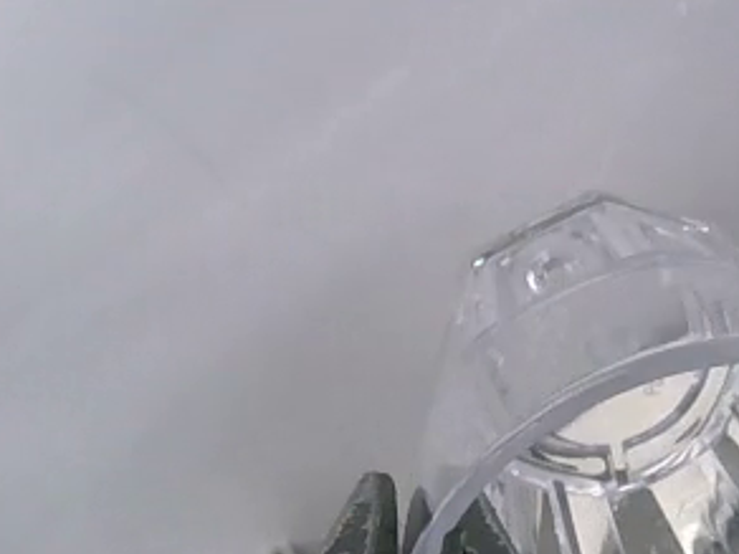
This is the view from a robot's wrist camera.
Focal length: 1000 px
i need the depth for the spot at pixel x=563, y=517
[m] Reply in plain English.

The spot at pixel x=563, y=517 sits 0.187 m from the camera.

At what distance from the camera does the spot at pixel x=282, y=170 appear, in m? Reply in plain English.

The spot at pixel x=282, y=170 lies at roughly 0.723 m from the camera.

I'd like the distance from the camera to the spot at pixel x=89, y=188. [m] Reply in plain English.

The camera's distance to the spot at pixel x=89, y=188 comes out to 0.690 m.

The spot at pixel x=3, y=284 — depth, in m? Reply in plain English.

The spot at pixel x=3, y=284 sits 0.700 m from the camera.

